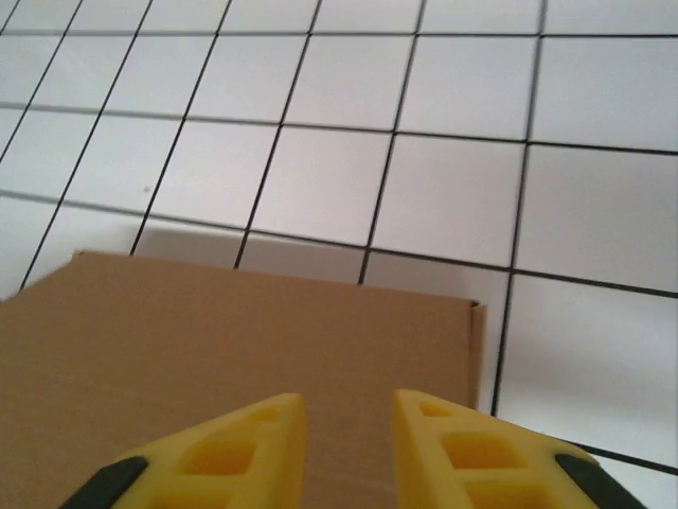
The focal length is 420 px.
1. farther from camera: the point at (x=100, y=194) or the point at (x=50, y=296)?
point at (x=100, y=194)
2. farther from camera: the point at (x=487, y=228) or the lid seen at (x=234, y=339)?
point at (x=487, y=228)
3. farther from camera: the point at (x=626, y=167) or the point at (x=129, y=340)?
point at (x=626, y=167)
4. Checking: how far is the point at (x=649, y=147) from my camera right now in mm? Digits only.
286
5. Give the depth of the point at (x=293, y=157) relative to the camera. (in mm) Digits only.
348
6. Length of the straight line joining the point at (x=649, y=147) and the lid seen at (x=234, y=339) in mm? Digits only.
302
